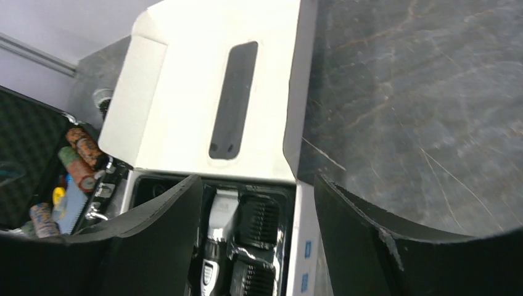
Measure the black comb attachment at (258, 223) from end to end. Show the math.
Physical span ≈ 4.9 cm
Opposite edges: (256, 247), (261, 197)
Apparent span = √((261 - 256)² + (247 - 197)²) = 50 px
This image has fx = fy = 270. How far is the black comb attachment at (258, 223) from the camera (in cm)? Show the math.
Distance = focal length · physical span / apparent span = 270 · 4.9 / 50 = 26.5 cm
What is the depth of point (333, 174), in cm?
29.0
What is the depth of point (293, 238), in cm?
24.1
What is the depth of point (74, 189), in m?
0.540
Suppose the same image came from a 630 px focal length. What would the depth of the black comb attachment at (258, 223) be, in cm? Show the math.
Distance = focal length · physical span / apparent span = 630 · 4.9 / 50 = 61.7 cm
